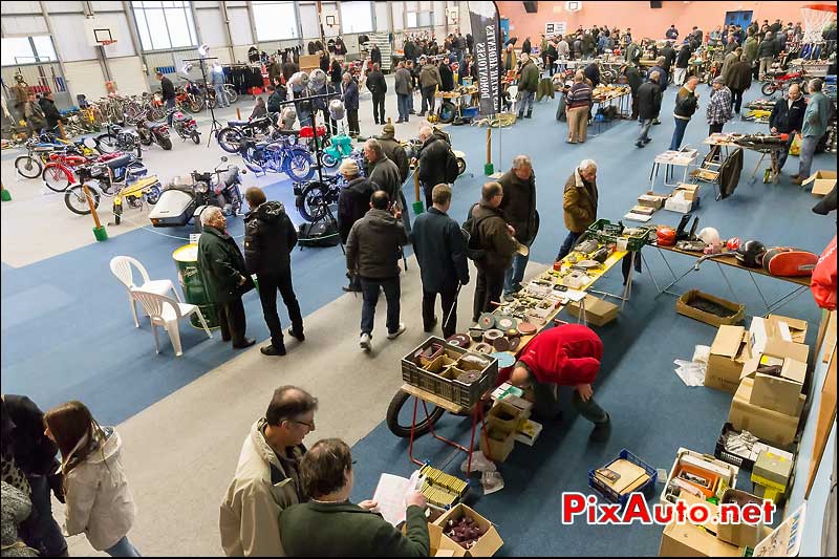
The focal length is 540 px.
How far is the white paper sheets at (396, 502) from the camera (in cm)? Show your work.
Opposite edges: (417, 470), (397, 525)
Real size ~ 34.0 cm
Size in the image = sqrt((417 - 397)**2 + (525 - 470)**2) = 59 px
Distance = focal length * real size / size in the image = 540 * 34.0 / 59 = 311.2 cm
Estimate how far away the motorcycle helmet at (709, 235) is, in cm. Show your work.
Opposite edges: (697, 236), (720, 236)
Real size ~ 22.7 cm
Size in the image = 720 - 697 = 23 px
Distance = focal length * real size / size in the image = 540 * 22.7 / 23 = 533.0 cm
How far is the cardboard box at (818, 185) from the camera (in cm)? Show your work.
Opposite edges: (801, 184), (835, 184)
Real size ~ 39.5 cm
Size in the image = 835 - 801 = 34 px
Distance = focal length * real size / size in the image = 540 * 39.5 / 34 = 627.4 cm
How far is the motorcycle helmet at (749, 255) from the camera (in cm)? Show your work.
Opposite edges: (735, 252), (766, 251)
Real size ~ 27.0 cm
Size in the image = sqrt((766 - 735)**2 + (252 - 251)**2) = 31 px
Distance = focal length * real size / size in the image = 540 * 27.0 / 31 = 470.3 cm
